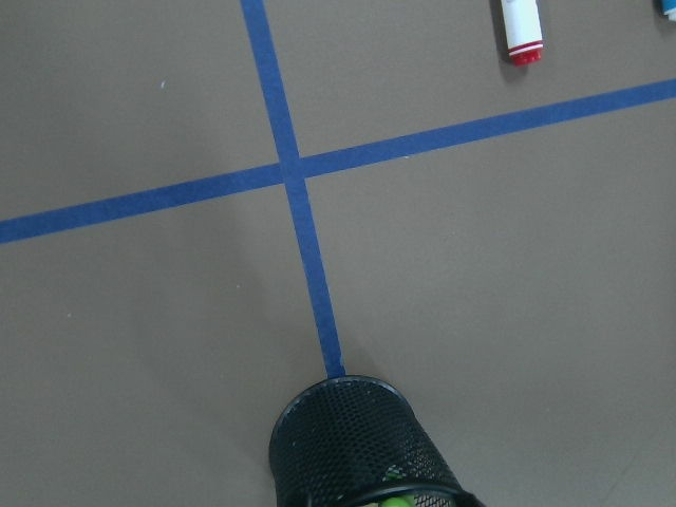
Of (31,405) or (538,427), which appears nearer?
(31,405)

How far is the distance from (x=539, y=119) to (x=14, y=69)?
24.6 centimetres

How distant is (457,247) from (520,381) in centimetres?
9.0

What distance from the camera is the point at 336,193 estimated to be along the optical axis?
0.24 meters

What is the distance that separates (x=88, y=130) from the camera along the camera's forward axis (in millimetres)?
216

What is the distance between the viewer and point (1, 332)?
0.23 m

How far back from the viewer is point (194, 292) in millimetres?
238

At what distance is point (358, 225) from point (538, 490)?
7.93 inches

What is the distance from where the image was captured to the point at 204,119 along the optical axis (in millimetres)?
223

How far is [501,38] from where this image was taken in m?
0.24

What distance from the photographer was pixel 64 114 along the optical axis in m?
0.21

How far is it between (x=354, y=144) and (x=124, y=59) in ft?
0.36

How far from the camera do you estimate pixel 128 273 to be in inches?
9.06

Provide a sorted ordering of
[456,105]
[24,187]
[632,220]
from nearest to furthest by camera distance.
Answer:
1. [24,187]
2. [456,105]
3. [632,220]

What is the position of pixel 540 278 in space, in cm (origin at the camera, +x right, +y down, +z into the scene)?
(11.2, 1.5, 27.0)

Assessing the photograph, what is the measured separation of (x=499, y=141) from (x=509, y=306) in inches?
3.56

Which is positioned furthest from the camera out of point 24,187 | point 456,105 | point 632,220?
point 632,220

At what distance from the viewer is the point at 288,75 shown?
0.23 m

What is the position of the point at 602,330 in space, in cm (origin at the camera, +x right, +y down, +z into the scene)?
(15.4, 4.6, 28.4)

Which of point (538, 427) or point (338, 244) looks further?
point (538, 427)

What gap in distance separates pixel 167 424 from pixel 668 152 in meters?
0.31

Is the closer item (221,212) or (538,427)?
(221,212)

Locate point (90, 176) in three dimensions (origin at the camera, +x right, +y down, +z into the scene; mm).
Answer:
(-112, -34, 219)
